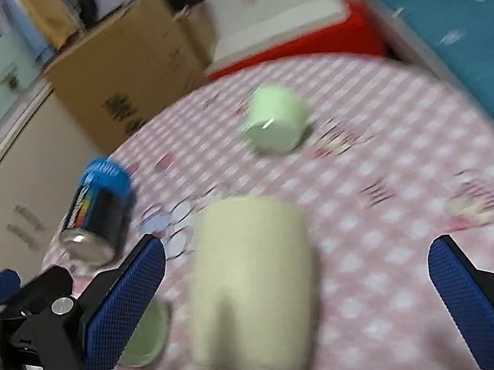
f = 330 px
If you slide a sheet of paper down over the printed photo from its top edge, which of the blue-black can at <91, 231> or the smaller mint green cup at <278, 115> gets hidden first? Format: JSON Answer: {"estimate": "the smaller mint green cup"}
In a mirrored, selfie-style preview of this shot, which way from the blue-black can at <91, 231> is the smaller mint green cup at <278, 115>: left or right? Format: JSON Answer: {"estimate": "left"}
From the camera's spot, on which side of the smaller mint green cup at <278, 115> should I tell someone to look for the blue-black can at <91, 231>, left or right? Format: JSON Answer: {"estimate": "left"}
